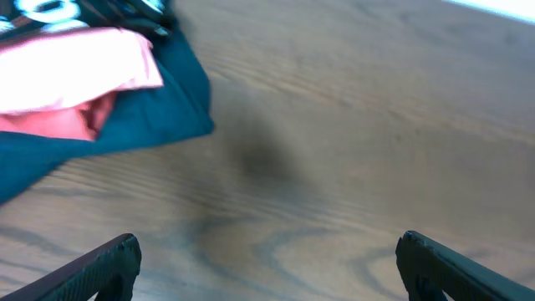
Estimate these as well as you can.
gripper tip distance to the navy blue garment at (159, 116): 24 centimetres
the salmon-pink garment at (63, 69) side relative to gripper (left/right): left
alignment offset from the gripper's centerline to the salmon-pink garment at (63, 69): 16 centimetres left, then 4 centimetres up
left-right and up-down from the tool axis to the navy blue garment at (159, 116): 12 centimetres left, then 2 centimetres down
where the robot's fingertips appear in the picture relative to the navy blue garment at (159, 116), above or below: below
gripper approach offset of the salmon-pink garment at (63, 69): 15 centimetres
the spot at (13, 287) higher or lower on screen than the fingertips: lower
